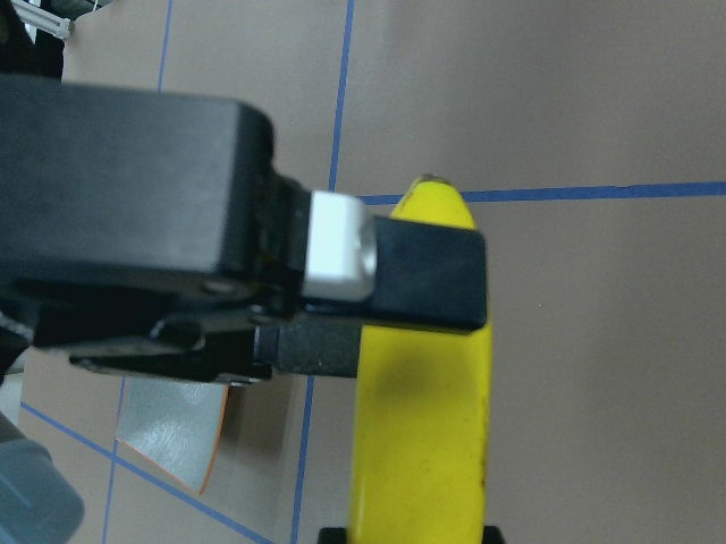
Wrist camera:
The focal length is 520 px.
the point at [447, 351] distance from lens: 14.3 cm
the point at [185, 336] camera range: 11.3 cm
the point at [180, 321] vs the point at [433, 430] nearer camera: the point at [180, 321]
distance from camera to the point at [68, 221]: 7.8 cm
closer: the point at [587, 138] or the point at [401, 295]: the point at [401, 295]
